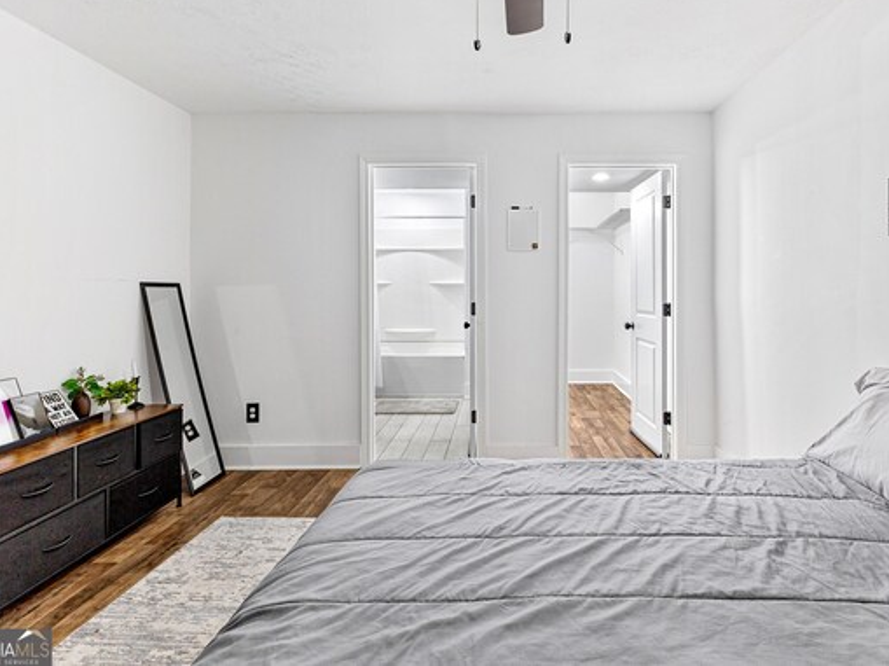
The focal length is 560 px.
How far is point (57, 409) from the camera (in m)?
2.76
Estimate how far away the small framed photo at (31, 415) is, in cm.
260.9
